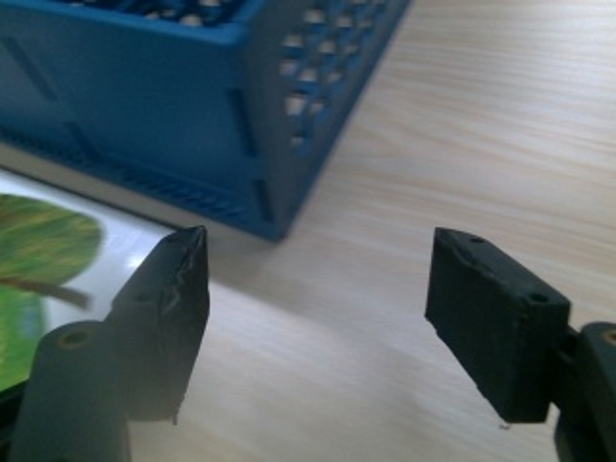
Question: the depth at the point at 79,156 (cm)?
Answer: I'd estimate 17.8 cm.

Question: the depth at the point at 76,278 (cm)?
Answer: I'd estimate 14.6 cm.

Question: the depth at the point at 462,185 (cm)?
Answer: I'd estimate 17.5 cm.

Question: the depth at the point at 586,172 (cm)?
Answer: I'd estimate 17.5 cm.

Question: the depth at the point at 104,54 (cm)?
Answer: I'd estimate 11.3 cm.

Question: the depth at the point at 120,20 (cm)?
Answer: I'd estimate 10.1 cm.

